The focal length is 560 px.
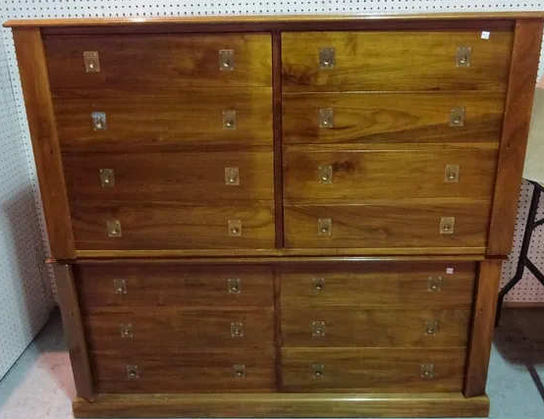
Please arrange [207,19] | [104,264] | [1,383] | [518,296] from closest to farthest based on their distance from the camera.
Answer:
[207,19] → [104,264] → [1,383] → [518,296]

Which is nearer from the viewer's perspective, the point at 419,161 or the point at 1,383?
the point at 419,161

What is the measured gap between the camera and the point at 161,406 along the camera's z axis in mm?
1960

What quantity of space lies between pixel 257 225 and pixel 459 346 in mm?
812

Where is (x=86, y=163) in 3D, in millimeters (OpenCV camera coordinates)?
(-554, -138, 1669)

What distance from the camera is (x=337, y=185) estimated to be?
1672mm

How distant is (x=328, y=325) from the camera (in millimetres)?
1865

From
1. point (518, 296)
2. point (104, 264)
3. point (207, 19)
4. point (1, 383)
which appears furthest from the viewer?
point (518, 296)

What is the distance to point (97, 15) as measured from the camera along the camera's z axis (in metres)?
2.12

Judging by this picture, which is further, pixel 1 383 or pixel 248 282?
pixel 1 383

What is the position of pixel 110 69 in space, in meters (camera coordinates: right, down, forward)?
(-0.46, -0.40, 1.57)

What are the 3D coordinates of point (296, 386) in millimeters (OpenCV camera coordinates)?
(85, 623, 1953)

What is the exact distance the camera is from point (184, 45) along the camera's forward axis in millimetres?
1550

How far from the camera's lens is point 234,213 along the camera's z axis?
1.71m

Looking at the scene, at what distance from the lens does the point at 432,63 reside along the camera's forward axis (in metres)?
1.55

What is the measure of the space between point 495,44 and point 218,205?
910mm

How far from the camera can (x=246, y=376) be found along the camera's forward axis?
1.95 metres

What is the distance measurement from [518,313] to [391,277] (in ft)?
3.45

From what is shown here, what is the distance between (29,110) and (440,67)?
117 cm

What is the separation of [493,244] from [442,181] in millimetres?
268

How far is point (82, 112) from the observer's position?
1618 mm

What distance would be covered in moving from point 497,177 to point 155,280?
1114 mm

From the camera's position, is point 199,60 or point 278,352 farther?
point 278,352
